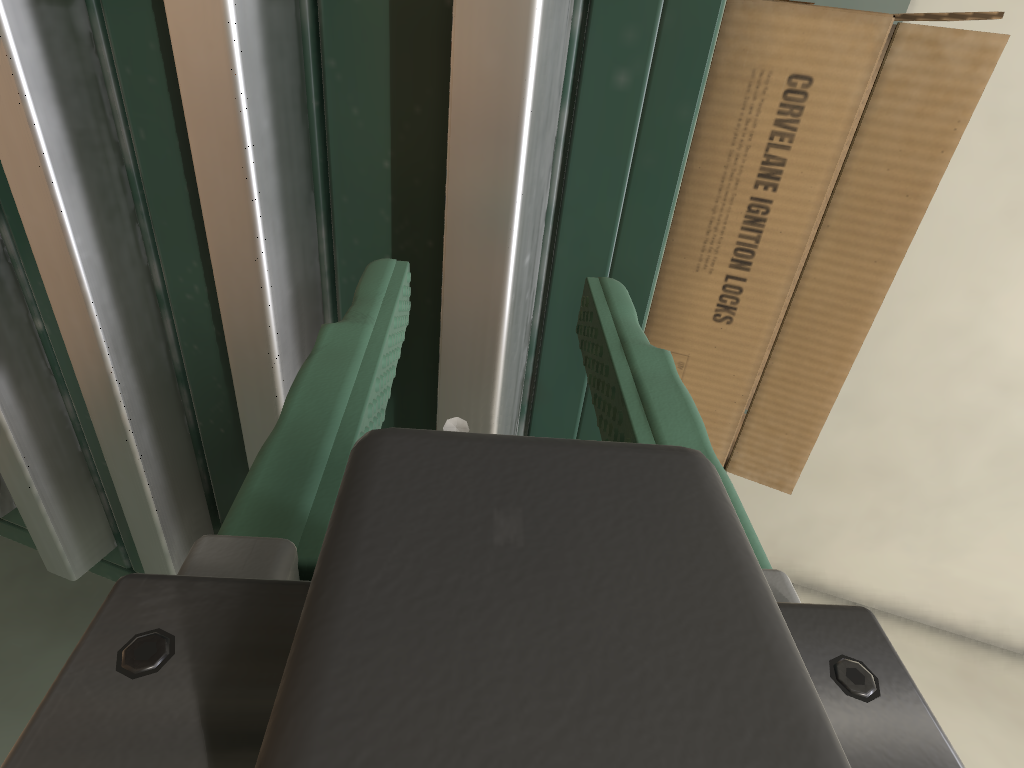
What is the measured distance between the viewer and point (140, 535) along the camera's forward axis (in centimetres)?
34.4

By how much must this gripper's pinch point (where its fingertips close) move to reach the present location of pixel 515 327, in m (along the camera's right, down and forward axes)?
(0.006, 0.005, 0.043)

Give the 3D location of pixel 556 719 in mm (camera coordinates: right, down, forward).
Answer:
(2, 18, 32)

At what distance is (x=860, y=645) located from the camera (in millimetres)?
63

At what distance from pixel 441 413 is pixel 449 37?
4.95 inches

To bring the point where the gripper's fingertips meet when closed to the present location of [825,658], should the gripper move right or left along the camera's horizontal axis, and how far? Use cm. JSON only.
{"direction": "right", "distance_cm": 3.6}

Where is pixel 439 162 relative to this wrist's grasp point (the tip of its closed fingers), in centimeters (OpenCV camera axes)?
(-2.1, -5.4, 4.6)

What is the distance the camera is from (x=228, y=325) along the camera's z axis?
23.8cm

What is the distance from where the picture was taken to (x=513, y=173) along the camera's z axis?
0.17 m

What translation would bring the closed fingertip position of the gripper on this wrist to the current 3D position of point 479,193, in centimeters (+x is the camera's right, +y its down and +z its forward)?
(-0.5, -3.2, 1.1)

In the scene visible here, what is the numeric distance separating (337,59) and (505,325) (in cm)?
10.9

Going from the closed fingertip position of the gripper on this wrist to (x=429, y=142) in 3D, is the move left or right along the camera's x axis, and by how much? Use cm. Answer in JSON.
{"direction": "left", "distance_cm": 2.4}

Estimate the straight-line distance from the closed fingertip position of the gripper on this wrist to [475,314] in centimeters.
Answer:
3.3

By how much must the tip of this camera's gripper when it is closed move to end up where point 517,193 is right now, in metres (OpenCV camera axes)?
(0.006, -0.031, 0.008)

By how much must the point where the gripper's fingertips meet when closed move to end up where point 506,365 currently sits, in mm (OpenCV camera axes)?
(2, 18, 45)

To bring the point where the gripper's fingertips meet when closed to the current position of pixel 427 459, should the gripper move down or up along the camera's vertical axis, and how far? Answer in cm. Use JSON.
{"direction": "down", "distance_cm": 3.0}

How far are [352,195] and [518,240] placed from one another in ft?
0.27

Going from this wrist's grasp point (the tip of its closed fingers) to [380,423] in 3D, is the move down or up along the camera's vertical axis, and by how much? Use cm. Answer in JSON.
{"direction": "down", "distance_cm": 3.2}

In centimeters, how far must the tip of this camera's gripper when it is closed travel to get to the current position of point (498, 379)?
4.9

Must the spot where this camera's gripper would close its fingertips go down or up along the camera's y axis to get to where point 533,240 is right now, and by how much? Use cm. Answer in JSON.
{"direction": "up", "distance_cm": 2.4}
